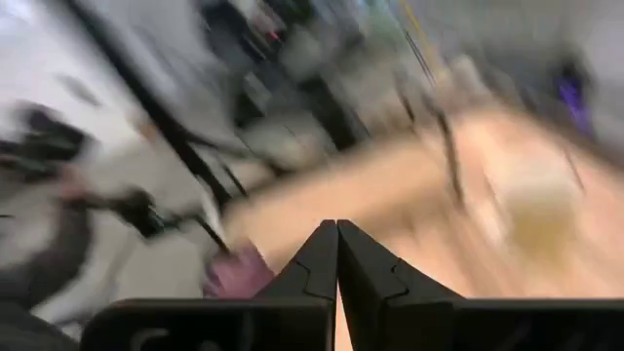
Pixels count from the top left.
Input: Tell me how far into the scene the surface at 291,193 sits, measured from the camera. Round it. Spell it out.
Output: sixty-six centimetres
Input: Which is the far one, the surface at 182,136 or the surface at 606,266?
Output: the surface at 182,136
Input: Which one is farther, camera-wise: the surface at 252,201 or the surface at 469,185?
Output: the surface at 252,201
